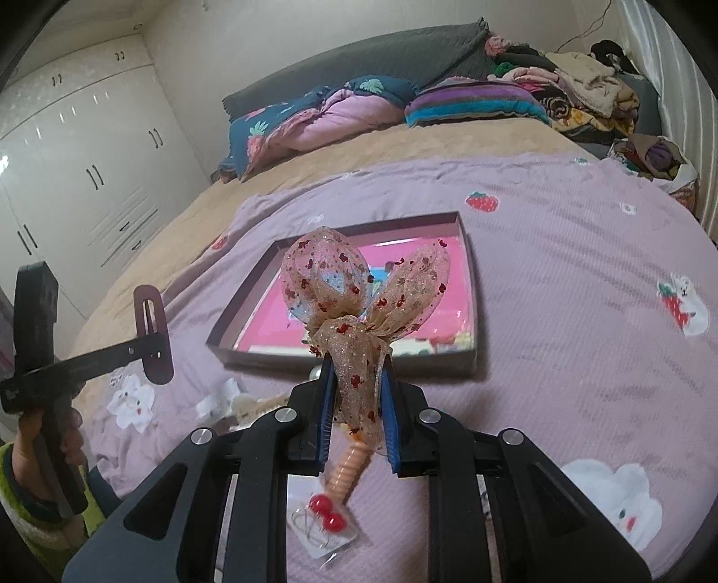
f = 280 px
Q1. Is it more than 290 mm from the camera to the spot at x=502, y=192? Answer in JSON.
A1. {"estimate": true}

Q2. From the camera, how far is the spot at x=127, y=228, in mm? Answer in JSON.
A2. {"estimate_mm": 1662}

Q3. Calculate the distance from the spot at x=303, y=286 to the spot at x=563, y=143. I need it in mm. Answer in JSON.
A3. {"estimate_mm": 867}

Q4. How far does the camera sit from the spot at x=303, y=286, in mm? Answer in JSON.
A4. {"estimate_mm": 132}

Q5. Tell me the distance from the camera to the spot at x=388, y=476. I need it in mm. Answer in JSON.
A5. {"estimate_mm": 178}

